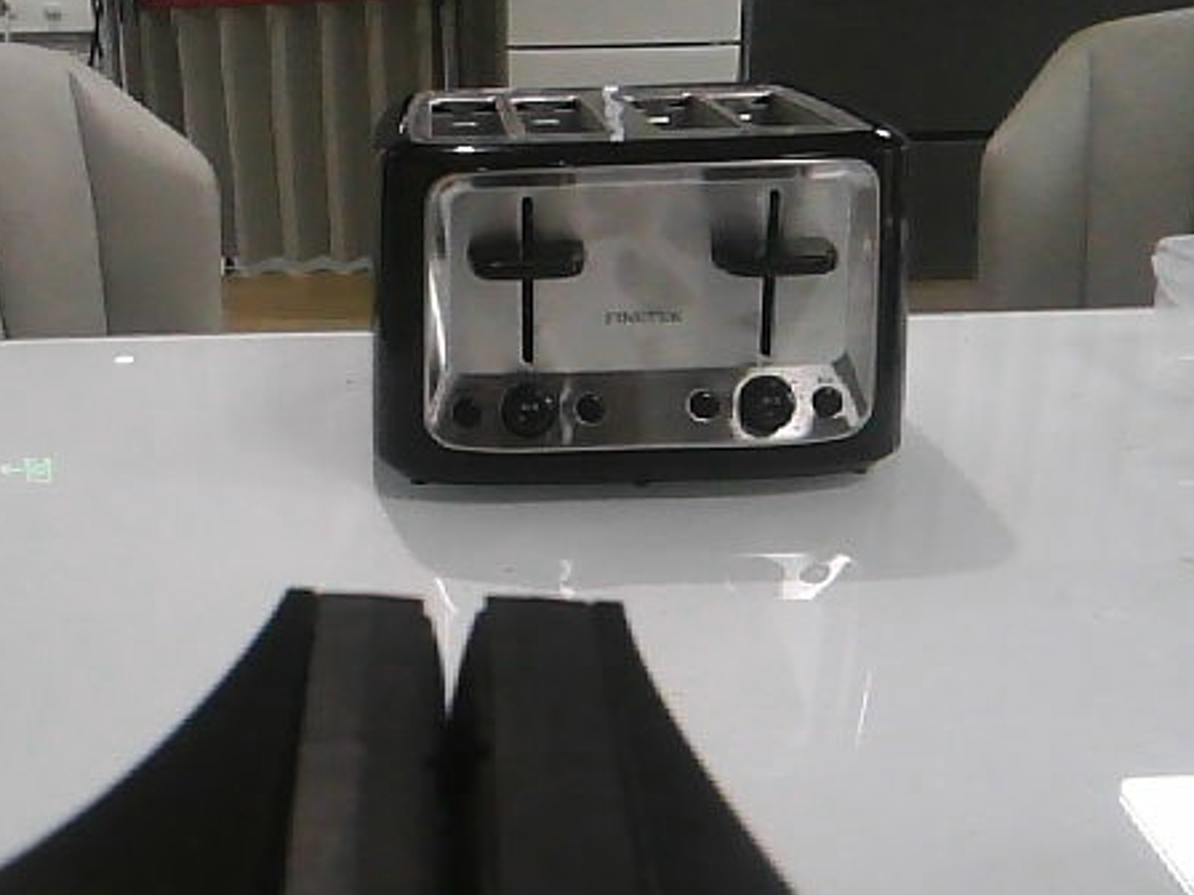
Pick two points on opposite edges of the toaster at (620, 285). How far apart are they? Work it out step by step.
Real span ≈ 25.0 cm
Endpoints: (377, 285), (902, 285)
Span in pixels = 902 - 377 = 525 px
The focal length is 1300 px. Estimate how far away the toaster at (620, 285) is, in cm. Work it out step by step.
Distance from the camera = focal length · real span / span in pixels = 1300 · 25.0 / 525 = 61.9 cm
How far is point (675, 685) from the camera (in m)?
0.49
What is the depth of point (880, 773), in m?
0.43
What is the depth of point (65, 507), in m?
0.66
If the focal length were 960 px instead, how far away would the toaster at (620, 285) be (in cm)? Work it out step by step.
Distance from the camera = focal length · real span / span in pixels = 960 · 25.0 / 525 = 45.7 cm
